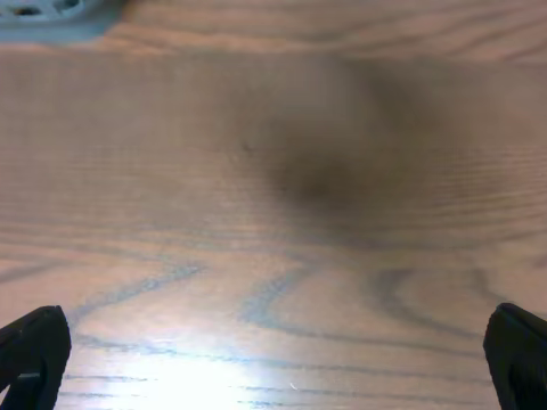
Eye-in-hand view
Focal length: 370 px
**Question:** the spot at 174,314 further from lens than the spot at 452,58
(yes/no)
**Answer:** no

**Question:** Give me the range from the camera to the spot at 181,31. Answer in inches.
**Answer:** about 12.9 inches

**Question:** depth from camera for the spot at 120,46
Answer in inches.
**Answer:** about 12.8 inches

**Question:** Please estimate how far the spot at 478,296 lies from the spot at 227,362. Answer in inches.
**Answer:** about 7.7 inches

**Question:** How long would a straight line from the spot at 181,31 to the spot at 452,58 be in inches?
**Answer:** about 9.5 inches

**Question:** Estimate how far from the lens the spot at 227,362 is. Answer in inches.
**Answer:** about 10.7 inches

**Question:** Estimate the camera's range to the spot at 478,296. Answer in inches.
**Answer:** about 11.0 inches

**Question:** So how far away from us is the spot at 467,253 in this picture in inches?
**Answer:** about 11.3 inches

